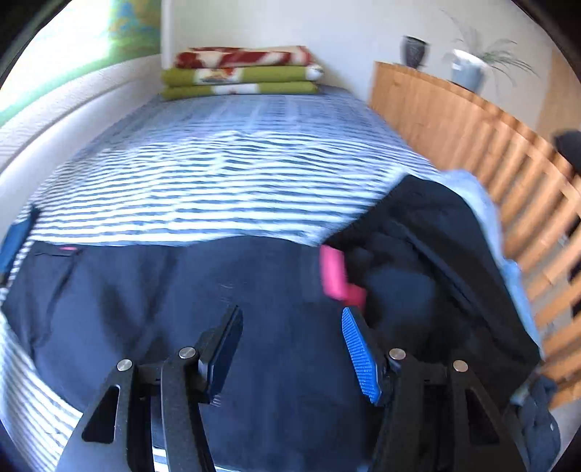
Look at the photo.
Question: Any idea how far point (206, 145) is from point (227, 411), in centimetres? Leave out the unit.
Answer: 58.0

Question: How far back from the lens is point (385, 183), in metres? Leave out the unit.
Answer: 0.437

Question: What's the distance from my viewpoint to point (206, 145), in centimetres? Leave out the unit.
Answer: 51.2

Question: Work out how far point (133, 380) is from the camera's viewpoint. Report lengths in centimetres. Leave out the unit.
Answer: 5.2

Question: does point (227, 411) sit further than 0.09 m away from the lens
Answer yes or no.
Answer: yes

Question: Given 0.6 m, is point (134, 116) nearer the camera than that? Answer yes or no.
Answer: no

